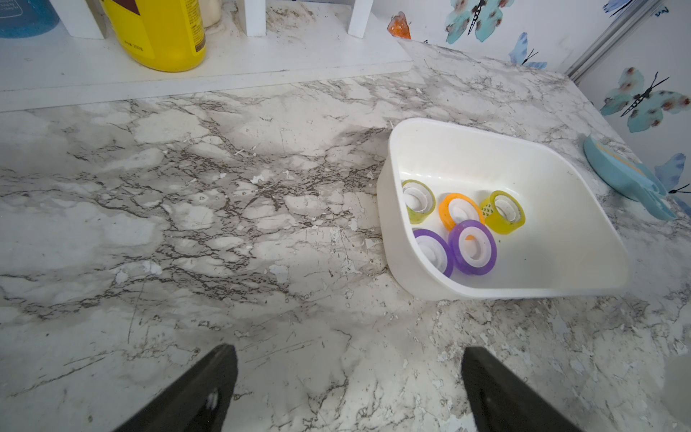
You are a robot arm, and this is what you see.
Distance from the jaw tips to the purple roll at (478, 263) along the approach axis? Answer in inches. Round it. Approximately 5 inches.
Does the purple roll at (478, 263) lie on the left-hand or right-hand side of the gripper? Right.
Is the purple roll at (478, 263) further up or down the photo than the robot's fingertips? Up.
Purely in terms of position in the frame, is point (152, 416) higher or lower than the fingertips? Lower.
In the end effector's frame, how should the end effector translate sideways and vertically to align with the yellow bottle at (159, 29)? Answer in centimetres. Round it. Left: 16 centimetres, up: 13 centimetres.
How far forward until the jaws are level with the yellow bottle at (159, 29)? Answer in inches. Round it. Approximately 7 inches.
